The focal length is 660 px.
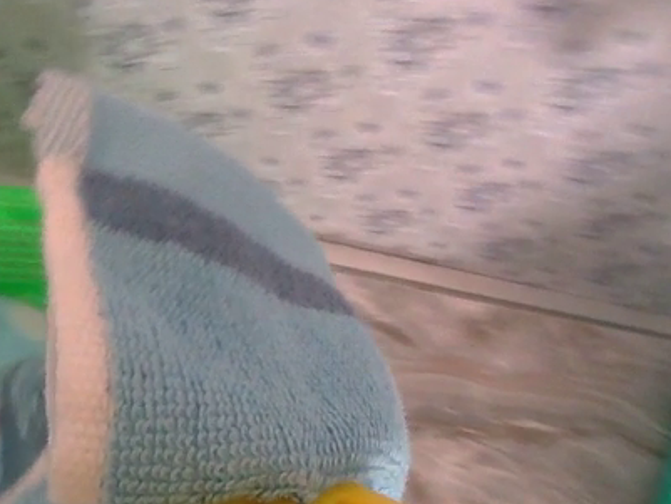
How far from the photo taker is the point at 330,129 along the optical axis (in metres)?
0.48

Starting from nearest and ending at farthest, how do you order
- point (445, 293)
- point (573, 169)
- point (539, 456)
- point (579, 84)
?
point (579, 84) → point (573, 169) → point (539, 456) → point (445, 293)

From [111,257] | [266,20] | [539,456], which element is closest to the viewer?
[111,257]

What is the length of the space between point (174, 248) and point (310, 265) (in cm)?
2.7

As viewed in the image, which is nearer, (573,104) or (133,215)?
(133,215)

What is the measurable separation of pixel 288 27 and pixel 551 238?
0.32 metres

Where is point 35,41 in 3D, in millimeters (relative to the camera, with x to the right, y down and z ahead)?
(-196, -138, 418)

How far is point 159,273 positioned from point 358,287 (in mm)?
492

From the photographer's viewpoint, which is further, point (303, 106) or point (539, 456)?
point (539, 456)

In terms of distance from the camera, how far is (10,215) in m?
0.42

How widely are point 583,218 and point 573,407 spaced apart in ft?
0.56

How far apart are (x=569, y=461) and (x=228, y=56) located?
431 mm

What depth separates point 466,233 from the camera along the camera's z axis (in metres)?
0.59

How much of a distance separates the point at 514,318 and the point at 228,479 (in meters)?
0.57

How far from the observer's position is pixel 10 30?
0.41 m

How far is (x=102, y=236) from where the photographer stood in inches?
3.73

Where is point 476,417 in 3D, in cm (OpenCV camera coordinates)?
(11.8, 14.0, 56.0)

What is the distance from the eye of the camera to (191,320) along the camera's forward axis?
0.296 ft

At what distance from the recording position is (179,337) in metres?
0.09

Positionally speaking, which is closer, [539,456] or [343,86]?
[343,86]

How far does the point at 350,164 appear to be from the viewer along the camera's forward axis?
0.52 m

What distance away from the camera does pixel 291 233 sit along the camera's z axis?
123mm

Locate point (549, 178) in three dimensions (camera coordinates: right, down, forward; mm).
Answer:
(164, -56, 518)
